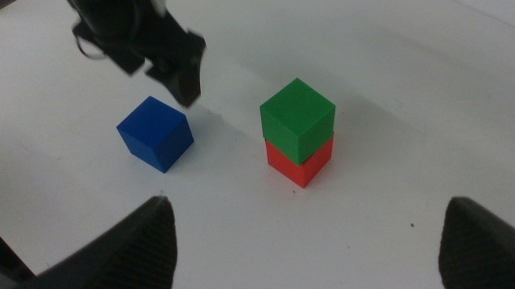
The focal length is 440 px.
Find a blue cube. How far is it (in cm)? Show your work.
Position in the image: (154, 129)
Edge pixels: (134, 110), (180, 156)
Size in pixels = sqrt((180 - 134)**2 + (156 - 110)**2) = 65 px
Real size ~ 6.8 cm
Depth = focal length * real size / size in pixels = 440 * 6.8 / 65 = 46.0 cm
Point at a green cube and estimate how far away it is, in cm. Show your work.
Position in the image: (298, 111)
Edge pixels: (273, 96), (322, 144)
Size in pixels = sqrt((322 - 273)**2 + (144 - 96)**2) = 69 px
Real size ~ 6.7 cm
Depth = focal length * real size / size in pixels = 440 * 6.7 / 69 = 42.7 cm
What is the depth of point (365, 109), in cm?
51.8
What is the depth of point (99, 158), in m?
0.481
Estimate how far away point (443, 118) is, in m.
0.511
